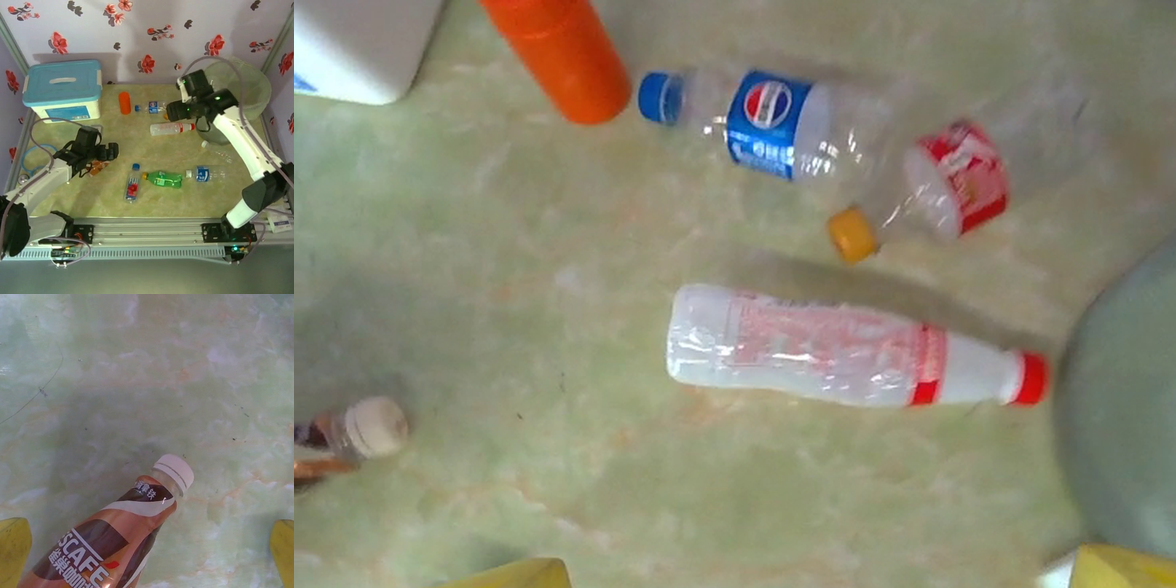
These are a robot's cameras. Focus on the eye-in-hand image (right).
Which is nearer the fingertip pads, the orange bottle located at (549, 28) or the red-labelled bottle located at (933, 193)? Should be the red-labelled bottle.
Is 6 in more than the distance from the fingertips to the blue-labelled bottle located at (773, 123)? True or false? False.
